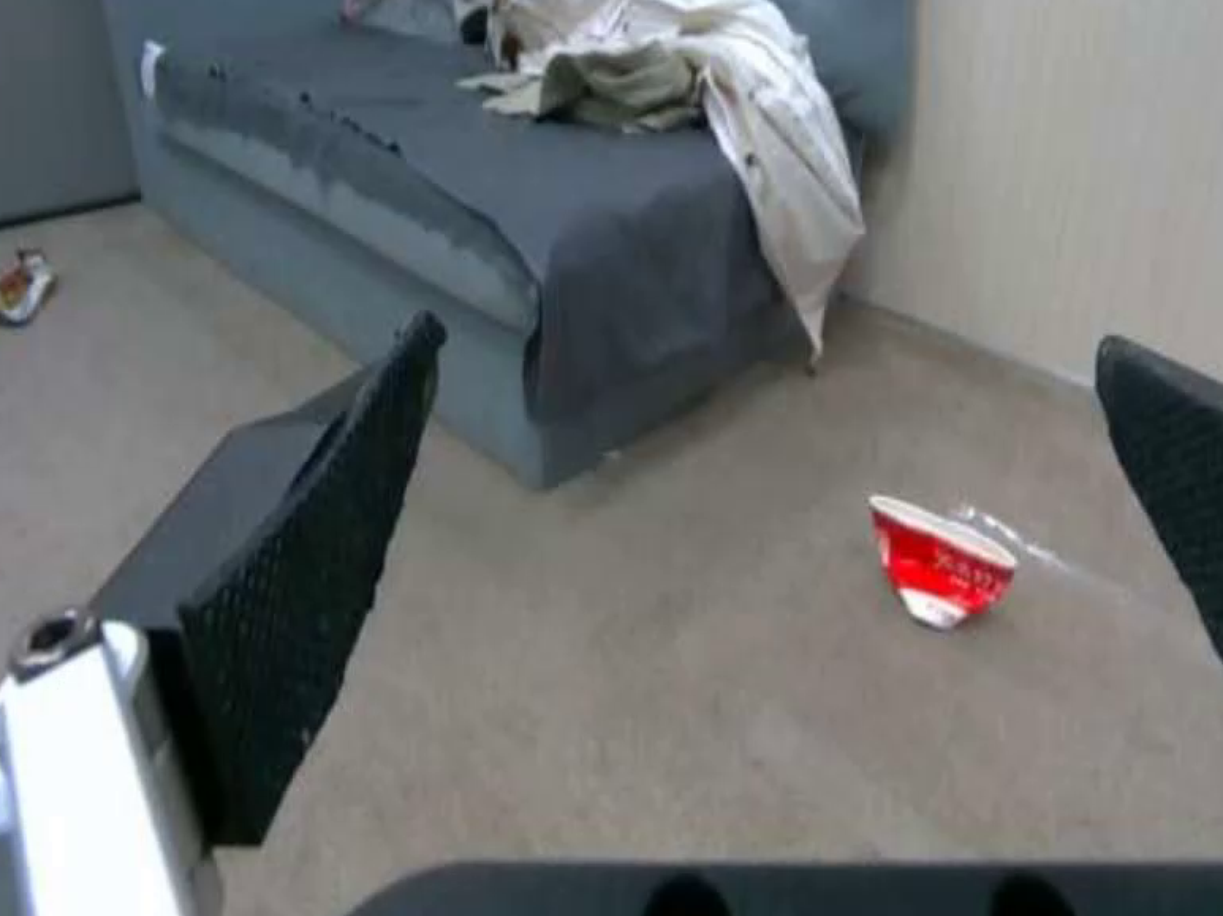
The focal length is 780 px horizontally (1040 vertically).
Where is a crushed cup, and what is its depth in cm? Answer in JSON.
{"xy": [940, 559], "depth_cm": 81.6}
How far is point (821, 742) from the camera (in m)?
0.700
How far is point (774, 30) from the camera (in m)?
1.187
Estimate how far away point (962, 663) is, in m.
0.781
